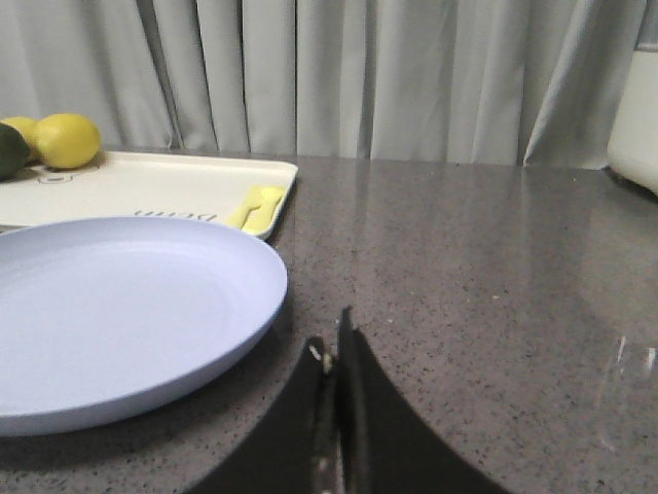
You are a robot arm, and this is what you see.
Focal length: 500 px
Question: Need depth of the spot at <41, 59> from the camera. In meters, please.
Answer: ~0.736m

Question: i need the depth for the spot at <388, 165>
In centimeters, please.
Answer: ~72.7cm

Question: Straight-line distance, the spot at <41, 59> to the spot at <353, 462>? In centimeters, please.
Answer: ~83.1cm

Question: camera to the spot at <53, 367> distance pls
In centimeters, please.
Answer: ~27.0cm

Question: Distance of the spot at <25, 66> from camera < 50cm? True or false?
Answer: false

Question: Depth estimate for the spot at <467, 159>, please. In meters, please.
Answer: ~0.746m

